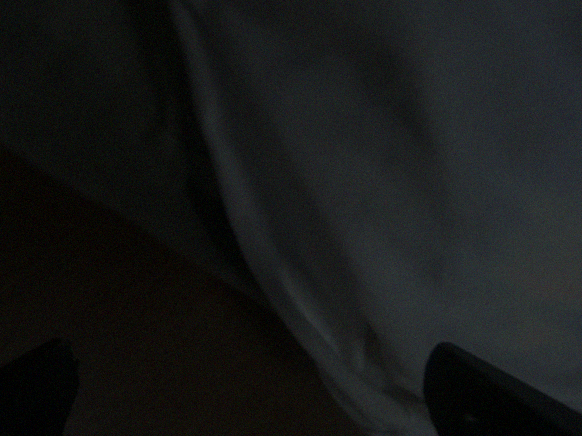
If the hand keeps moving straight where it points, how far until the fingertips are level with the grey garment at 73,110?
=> Around 49 mm to go.
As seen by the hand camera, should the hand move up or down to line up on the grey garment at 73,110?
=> Up, toward the grey garment at 73,110.
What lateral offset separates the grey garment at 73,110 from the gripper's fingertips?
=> 54 mm to the left, roughly.
